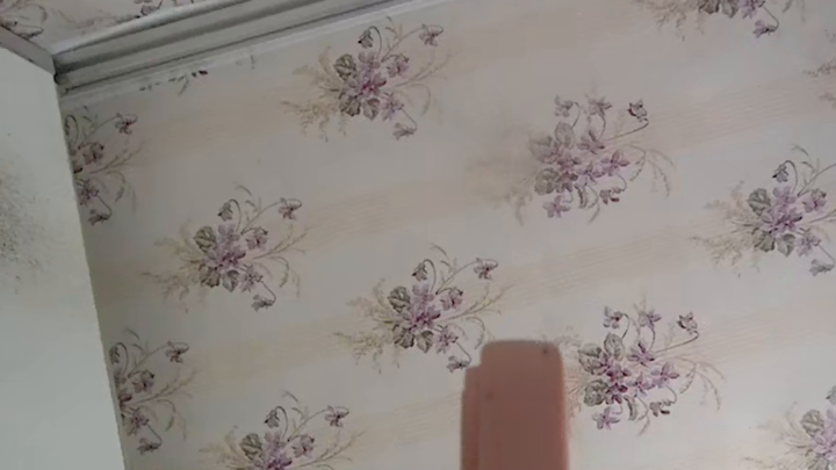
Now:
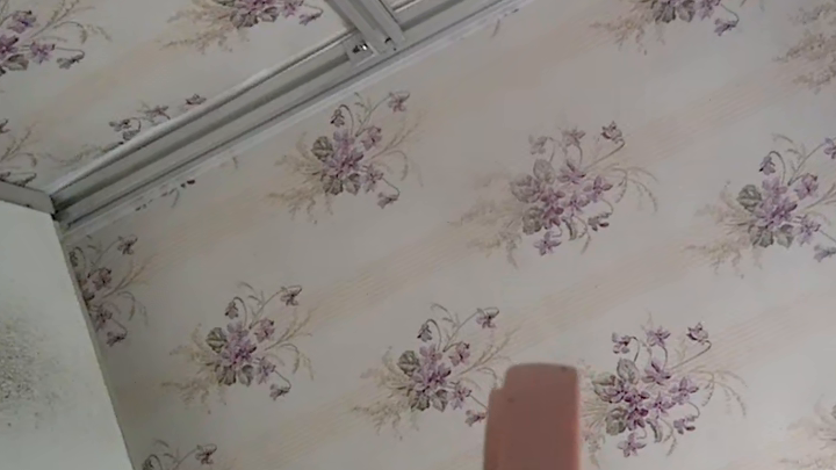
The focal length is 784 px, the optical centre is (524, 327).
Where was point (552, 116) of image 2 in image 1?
[582, 82]
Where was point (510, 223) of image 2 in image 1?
[523, 179]
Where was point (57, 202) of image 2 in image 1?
[60, 64]
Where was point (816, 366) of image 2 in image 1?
[794, 374]
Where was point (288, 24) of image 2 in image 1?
out of view
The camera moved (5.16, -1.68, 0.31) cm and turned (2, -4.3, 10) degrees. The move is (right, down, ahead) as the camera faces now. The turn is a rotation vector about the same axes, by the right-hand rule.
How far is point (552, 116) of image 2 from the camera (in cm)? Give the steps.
Same point in image 1: (582, 82)
Lens distortion: small, but non-square pixels can throw off triangulation
Depth by eye ≈ 81.2 cm
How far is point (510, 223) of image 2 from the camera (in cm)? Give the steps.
Same point in image 1: (523, 179)
Lens distortion: small, but non-square pixels can throw off triangulation
Depth by eye ≈ 81.6 cm
